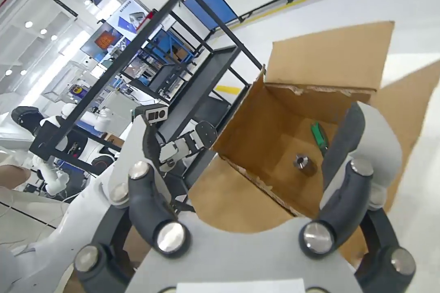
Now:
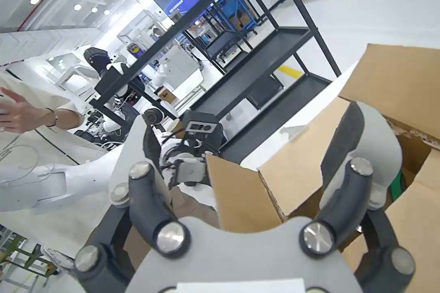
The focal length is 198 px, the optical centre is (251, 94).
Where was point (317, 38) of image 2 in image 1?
[245, 52]
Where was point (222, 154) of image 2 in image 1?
[186, 179]
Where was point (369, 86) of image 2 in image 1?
[277, 69]
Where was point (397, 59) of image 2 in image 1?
[288, 47]
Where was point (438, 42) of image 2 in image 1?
hidden
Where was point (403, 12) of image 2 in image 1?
[312, 23]
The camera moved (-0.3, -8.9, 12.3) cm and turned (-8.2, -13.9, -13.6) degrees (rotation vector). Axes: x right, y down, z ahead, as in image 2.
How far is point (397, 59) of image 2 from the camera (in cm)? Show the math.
In image 1: (288, 47)
Lens distortion: too large to triangulate
Depth: about 32.4 cm
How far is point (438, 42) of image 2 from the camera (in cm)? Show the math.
In image 1: hidden, so can't triangulate
Depth: about 118.9 cm
